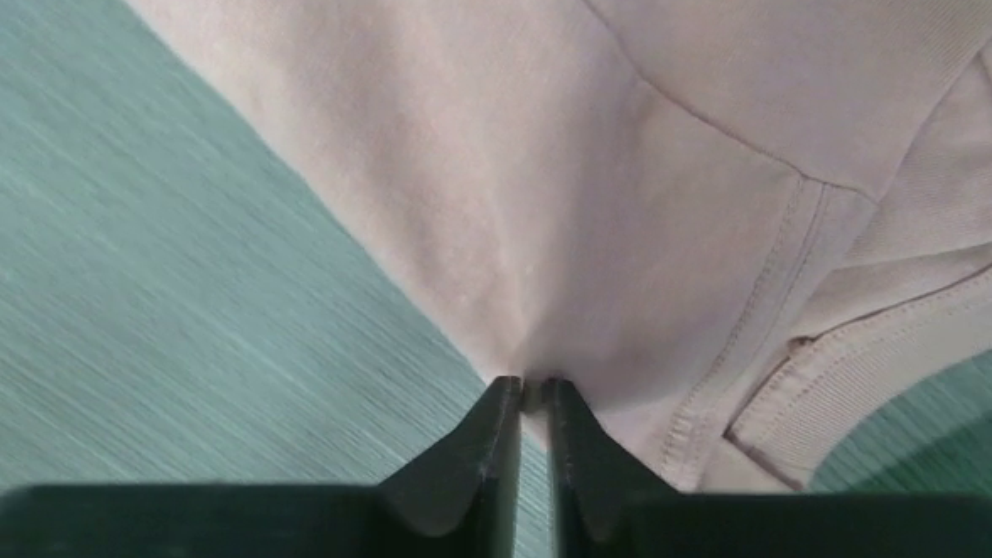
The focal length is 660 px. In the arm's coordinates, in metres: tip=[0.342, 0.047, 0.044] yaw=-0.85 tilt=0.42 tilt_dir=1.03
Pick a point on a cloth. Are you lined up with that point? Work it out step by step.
Cloth: pixel (733, 171)
Where the gripper would land: (533, 381)
Gap right in the picture ≈ 0.042 m
Gap up in the picture ≈ 0.047 m
Picture right, in the arm's axes = (cos(yaw), sin(yaw)) = (cos(-0.85), sin(-0.85)) = (0.660, -0.751)
Picture up, in the arm's axes = (-sin(yaw), cos(yaw)) = (0.751, 0.660)
Move = gap right × picture right + gap up × picture up = 0.042 × (0.660, -0.751) + 0.047 × (0.751, 0.660) = (0.063, -0.001) m
New position = tip + move = (0.342, 0.047) + (0.063, -0.001) = (0.405, 0.046) m
Length of the move = √(0.063² + (-0.001)²) = 0.063 m
Lined up (within 0.02 m)? 0.063 ≥ 0.02, so no
